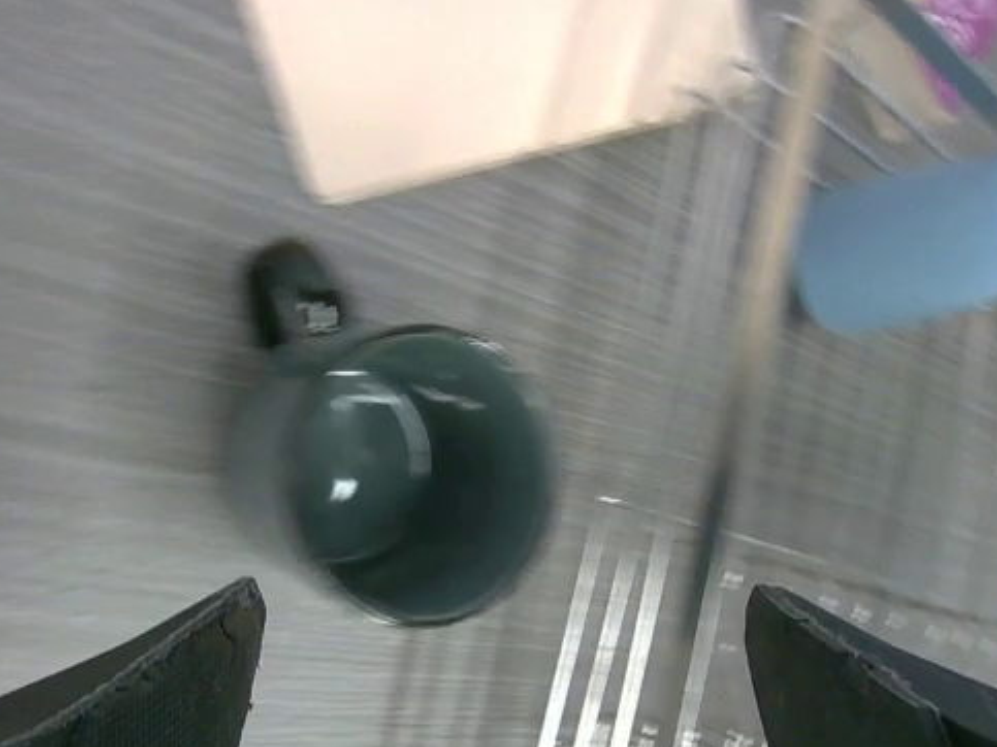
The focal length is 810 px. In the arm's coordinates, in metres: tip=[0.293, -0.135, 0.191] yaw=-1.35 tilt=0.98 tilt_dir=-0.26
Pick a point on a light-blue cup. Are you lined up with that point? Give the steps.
Light-blue cup: pixel (896, 250)
Going straight down, the gripper lands at: (244, 528)
Offset right in the picture ≈ 0.272 m
Offset up in the picture ≈ 0.121 m
Picture right, in the arm's axes = (cos(yaw), sin(yaw)) = (cos(-1.35), sin(-1.35)) = (0.219, -0.976)
Picture up, in the arm's axes = (-sin(yaw), cos(yaw)) = (0.976, 0.219)
Move = offset right × picture right + offset up × picture up = 0.272 × (0.219, -0.976) + 0.121 × (0.976, 0.219) = (0.178, -0.239) m
New position = tip + move = (0.293, -0.135) + (0.178, -0.239) = (0.471, -0.374) m
Distance to move = √(0.178² + (-0.239)²) = 0.298 m
Lined up (within 0.02 m)? 0.298 ≥ 0.02, so no
